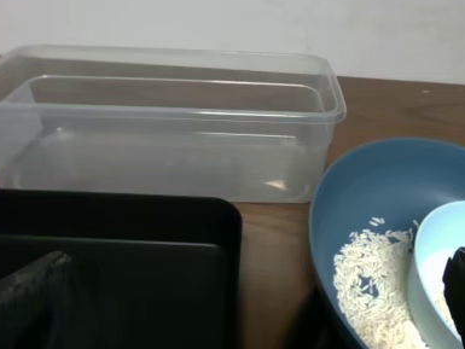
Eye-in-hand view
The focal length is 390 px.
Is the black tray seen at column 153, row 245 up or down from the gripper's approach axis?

down

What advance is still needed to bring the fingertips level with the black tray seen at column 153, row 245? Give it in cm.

17.1

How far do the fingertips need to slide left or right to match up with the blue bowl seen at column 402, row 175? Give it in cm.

11.5 to the right

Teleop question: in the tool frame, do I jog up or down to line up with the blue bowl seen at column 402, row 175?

down

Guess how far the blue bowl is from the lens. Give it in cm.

32.2

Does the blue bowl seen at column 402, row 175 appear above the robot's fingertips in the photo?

yes

